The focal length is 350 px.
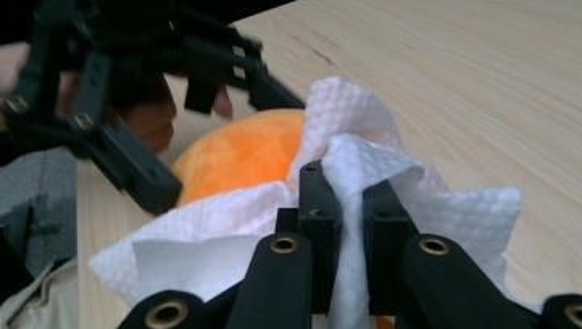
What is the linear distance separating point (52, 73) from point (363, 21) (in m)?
0.362

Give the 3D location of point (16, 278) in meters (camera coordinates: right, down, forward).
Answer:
(-0.296, 0.123, 0.388)

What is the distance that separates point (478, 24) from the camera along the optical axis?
0.372 metres

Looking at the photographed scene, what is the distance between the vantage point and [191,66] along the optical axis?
19.8cm

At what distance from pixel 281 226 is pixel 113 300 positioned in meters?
0.175

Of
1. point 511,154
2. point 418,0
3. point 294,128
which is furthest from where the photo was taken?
point 418,0

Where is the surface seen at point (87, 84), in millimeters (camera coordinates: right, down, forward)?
(-84, -33, 147)

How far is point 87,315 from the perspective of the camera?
0.206m

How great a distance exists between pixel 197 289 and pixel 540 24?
1.398ft

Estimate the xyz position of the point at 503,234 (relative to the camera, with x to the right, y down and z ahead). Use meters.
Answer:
(0.059, 0.020, 0.095)

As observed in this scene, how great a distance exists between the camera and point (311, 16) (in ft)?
1.524

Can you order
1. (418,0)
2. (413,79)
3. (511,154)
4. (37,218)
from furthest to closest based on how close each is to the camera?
(37,218) → (418,0) → (413,79) → (511,154)

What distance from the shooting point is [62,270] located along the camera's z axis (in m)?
0.289

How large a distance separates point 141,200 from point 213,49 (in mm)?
98

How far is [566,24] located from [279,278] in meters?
0.432

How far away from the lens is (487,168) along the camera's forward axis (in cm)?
23.0

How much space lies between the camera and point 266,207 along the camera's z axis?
103mm

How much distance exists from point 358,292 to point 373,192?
0.024 meters

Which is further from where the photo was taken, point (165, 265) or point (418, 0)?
point (418, 0)

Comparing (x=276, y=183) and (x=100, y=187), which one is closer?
(x=276, y=183)

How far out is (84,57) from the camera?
16.5 cm

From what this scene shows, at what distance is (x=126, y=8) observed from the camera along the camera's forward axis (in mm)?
184

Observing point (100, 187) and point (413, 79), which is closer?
point (100, 187)
